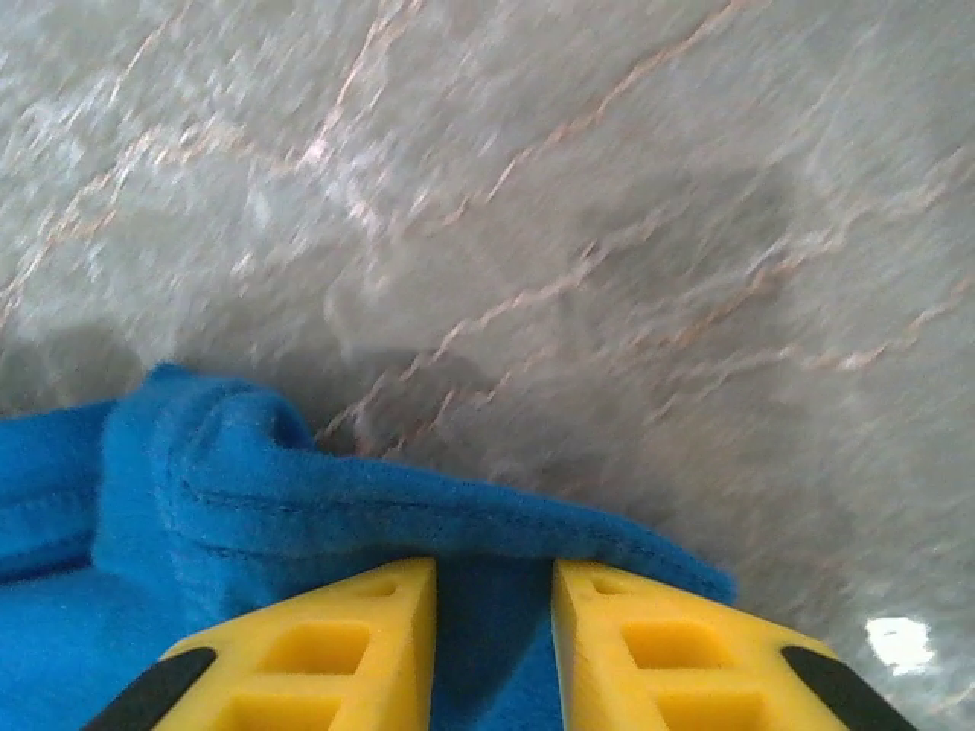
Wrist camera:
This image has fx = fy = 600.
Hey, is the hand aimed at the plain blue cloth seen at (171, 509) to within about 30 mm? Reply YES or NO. NO
